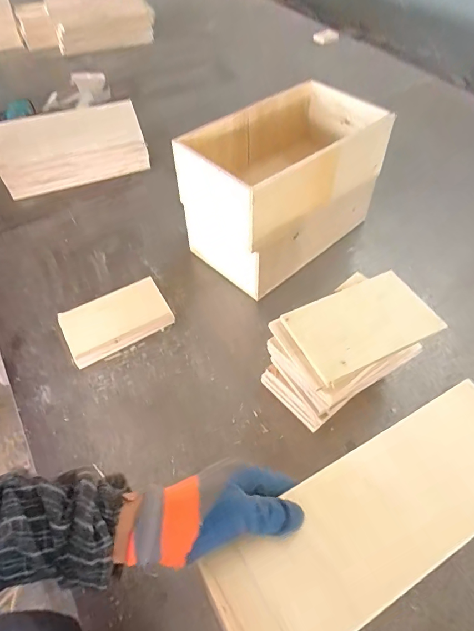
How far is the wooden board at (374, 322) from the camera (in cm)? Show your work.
Edge pixels: (302, 354), (416, 294)
Real span ≈ 16.9 cm
Span in the image = √((416 - 302)² + (354 - 294)²) = 129 px
Focal length ≈ 420 px
Depth = focal length × real span / span in the image = 420 × 16.9 / 129 = 55.0 cm
